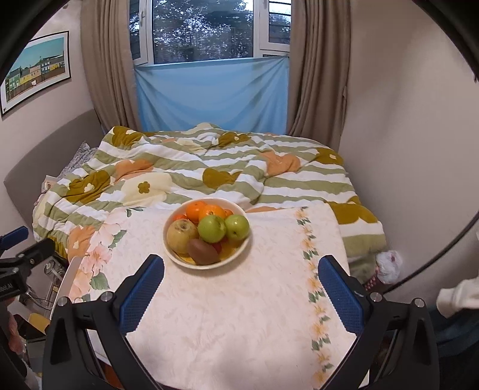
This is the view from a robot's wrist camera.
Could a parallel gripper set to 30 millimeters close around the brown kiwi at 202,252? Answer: Nope
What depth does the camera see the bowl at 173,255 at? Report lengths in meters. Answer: Around 0.356 meters
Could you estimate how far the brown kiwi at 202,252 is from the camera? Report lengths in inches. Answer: Around 12.9 inches
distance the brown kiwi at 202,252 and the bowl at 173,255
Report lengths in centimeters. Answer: Around 7.6 centimeters
